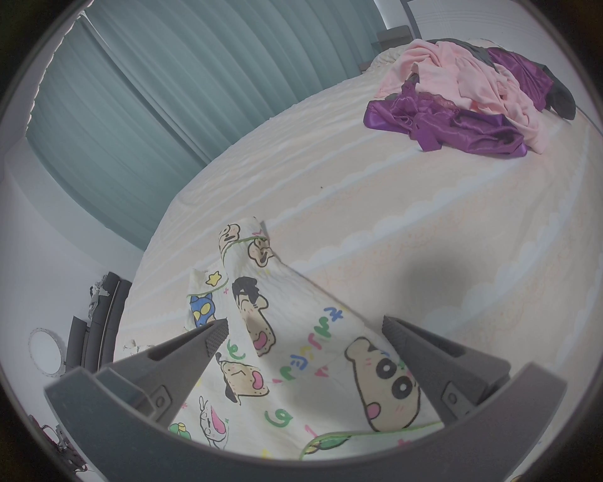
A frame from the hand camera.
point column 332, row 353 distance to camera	7 centimetres.
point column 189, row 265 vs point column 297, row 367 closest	Point column 297, row 367.
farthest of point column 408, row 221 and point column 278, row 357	Point column 408, row 221.
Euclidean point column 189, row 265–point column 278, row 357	25 centimetres.
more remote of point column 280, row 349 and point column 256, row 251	Point column 256, row 251.
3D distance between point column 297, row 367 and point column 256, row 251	11 centimetres.
